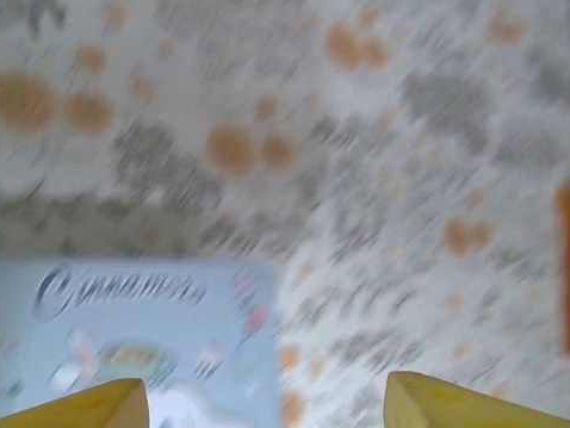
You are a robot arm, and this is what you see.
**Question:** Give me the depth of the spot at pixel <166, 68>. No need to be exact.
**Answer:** 13 in.

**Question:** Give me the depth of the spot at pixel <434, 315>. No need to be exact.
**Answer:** 17 in.

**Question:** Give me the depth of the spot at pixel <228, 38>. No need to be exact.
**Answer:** 15 in.

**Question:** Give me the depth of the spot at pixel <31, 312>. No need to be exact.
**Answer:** 8 in.

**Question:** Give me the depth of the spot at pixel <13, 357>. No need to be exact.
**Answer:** 7 in.

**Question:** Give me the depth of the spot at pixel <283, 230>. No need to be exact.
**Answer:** 15 in.

